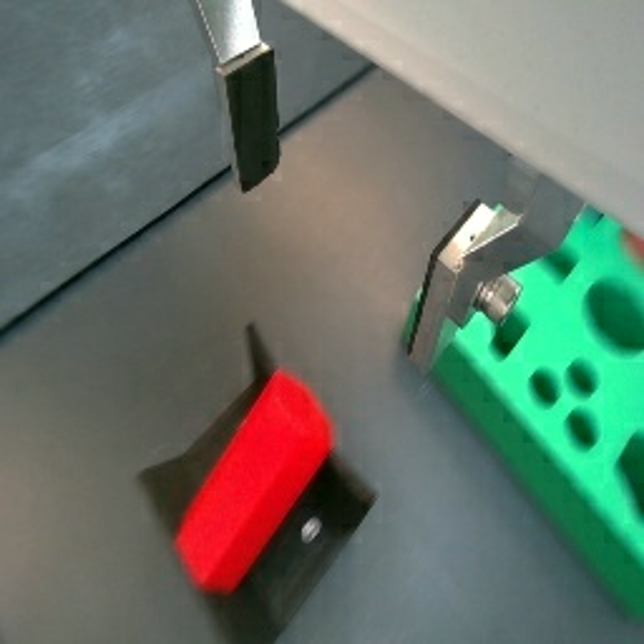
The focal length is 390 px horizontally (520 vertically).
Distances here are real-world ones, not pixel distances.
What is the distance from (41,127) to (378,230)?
12.38 inches

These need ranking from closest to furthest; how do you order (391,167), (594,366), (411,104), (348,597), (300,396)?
(300,396), (348,597), (594,366), (391,167), (411,104)

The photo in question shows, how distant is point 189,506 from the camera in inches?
10.81

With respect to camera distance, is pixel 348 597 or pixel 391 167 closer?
pixel 348 597

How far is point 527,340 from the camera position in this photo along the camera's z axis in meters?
0.30

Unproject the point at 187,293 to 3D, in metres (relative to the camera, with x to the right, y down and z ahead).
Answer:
(-0.118, -0.020, 0.364)

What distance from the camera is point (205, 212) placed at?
15.79 inches

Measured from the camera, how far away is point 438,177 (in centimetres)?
43.8

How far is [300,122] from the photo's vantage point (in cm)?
46.0

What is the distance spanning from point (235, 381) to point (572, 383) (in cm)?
27.5

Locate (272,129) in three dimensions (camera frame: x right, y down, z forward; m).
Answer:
(-0.017, -0.057, 0.155)

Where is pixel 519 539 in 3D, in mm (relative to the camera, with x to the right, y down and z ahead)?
(156, 125, 296)

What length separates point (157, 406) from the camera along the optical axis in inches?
12.66

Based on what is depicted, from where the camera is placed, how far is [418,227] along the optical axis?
40.8 cm

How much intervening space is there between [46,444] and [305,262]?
0.805ft

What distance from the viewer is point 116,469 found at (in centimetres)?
30.1

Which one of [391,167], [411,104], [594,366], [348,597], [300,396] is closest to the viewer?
[300,396]

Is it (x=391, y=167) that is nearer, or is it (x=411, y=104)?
(x=391, y=167)

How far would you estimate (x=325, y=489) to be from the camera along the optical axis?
0.938 ft

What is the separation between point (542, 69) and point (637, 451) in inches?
12.90

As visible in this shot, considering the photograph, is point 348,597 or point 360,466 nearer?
point 348,597

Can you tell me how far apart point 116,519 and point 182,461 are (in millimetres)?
55

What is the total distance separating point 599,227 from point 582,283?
0.188 ft
